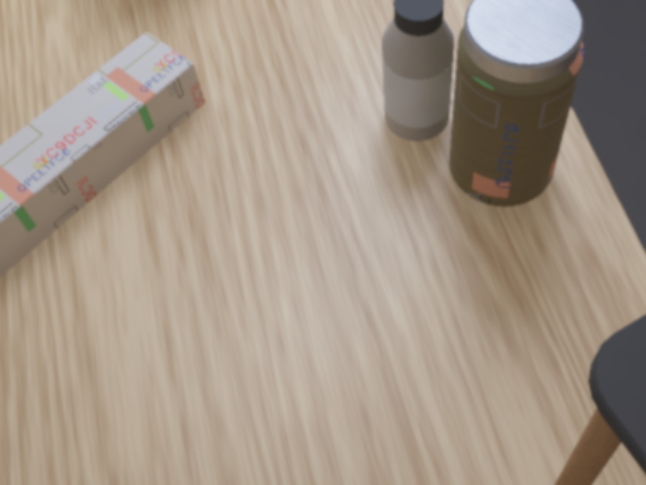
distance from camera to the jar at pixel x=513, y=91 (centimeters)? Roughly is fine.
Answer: 45 centimetres.
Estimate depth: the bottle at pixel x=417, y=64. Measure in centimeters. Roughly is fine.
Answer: 52 centimetres.
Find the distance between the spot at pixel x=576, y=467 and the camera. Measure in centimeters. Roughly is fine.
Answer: 30 centimetres.
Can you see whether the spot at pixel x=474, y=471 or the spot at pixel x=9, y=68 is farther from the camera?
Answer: The spot at pixel x=9, y=68.
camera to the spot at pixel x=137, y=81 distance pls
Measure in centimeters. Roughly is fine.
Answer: 58 centimetres.
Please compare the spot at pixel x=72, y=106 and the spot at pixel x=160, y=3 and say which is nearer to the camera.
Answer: The spot at pixel x=72, y=106.
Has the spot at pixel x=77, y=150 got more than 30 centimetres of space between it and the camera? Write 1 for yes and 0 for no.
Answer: 1
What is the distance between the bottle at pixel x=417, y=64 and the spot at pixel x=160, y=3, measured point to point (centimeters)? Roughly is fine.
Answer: 25 centimetres.
